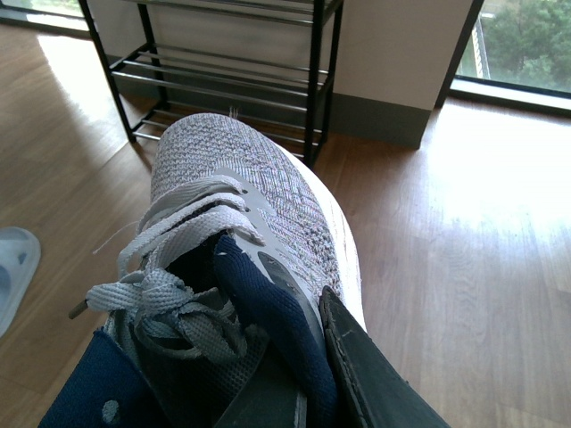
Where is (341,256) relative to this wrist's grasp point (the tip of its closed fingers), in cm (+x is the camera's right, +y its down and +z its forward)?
(1.4, -0.7, 4.3)

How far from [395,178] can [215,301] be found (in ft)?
2.88

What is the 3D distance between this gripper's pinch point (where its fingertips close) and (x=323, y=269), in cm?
2.8

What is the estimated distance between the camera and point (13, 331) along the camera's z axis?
0.64 m

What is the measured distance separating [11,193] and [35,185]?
0.177 ft

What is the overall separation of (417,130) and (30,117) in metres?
1.17

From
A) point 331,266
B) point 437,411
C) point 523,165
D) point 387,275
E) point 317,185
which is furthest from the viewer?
point 523,165

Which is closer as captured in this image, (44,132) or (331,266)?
(331,266)

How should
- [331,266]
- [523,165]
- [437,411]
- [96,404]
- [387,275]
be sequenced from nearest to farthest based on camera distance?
[96,404]
[331,266]
[437,411]
[387,275]
[523,165]

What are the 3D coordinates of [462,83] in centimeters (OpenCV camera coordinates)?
(56.1, -42.8, 111.8)

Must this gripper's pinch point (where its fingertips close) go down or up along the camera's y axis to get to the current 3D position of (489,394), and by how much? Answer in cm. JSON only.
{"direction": "down", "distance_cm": 26.7}

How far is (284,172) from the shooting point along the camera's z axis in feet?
0.54

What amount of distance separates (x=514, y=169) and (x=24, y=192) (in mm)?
1263

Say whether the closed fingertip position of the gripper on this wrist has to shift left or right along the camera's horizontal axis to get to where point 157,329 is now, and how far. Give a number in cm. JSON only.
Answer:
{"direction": "left", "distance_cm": 4.2}

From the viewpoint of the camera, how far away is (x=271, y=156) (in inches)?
6.78

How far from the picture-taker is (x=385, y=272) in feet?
2.38

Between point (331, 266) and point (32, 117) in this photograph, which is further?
point (32, 117)

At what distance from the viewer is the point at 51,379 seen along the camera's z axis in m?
0.58

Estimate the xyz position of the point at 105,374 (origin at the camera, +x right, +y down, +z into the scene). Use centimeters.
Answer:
(-4.6, 4.0, 9.0)

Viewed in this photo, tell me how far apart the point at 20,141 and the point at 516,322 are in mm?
1317

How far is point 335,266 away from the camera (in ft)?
0.44

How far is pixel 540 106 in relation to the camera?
1063 mm

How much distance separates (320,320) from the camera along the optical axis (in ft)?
0.26

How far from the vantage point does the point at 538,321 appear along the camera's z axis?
2.181 ft

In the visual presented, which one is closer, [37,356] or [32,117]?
[37,356]

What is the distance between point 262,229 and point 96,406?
0.06 meters

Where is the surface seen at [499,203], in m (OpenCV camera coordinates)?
(0.521, -0.036, 0.860)
